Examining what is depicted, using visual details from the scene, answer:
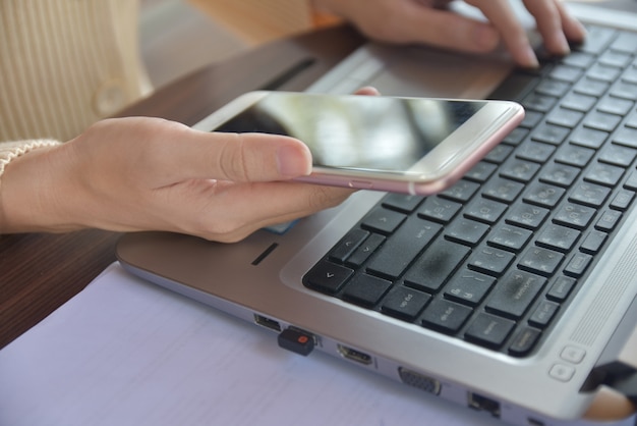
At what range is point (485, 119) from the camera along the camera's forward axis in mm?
423

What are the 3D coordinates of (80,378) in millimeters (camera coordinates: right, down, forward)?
(-138, 96, 430)

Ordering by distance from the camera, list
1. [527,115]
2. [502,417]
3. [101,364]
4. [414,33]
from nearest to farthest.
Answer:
[502,417] → [101,364] → [527,115] → [414,33]

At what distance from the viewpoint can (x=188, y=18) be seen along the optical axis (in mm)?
1782

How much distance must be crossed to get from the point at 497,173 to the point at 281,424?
23 cm

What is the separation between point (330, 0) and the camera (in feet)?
2.55

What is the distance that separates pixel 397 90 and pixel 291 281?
26cm

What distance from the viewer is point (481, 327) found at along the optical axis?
0.39 metres

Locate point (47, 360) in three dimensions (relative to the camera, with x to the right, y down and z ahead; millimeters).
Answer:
(-162, 88, 444)

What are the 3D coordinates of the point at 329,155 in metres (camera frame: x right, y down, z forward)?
(0.01, -0.03, 0.44)

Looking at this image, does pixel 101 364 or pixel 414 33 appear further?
pixel 414 33

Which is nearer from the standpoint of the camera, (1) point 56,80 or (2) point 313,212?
(2) point 313,212

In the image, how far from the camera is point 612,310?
0.40m

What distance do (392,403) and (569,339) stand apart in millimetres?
98

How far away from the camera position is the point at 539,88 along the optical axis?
2.00ft

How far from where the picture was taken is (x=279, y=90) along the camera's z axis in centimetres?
69

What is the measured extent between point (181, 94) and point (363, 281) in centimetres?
35

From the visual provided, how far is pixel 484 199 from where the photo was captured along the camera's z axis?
490 mm

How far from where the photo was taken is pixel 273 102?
54 cm

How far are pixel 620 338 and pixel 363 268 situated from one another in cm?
15

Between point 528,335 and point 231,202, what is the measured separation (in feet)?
0.64

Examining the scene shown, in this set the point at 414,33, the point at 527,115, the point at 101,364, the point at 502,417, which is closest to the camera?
the point at 502,417
